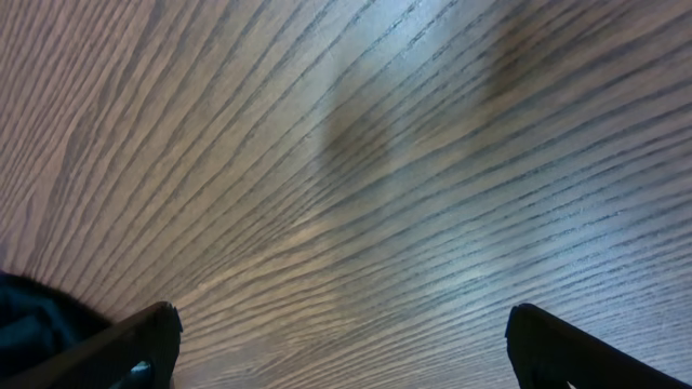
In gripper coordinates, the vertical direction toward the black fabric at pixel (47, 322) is down.
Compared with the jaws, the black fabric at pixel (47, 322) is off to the left.
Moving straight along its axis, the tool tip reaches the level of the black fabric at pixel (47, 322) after 15.1 cm.
